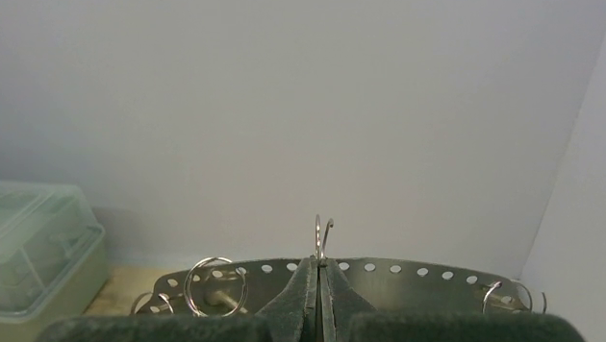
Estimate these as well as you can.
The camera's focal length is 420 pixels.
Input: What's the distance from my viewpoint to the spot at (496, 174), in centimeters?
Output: 69.1
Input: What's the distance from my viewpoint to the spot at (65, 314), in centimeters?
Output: 68.5
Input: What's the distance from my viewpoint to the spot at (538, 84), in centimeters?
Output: 60.8
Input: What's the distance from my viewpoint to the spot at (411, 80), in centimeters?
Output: 62.9
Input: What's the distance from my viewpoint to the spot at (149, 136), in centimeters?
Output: 73.2
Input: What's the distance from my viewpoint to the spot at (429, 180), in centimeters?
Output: 71.1
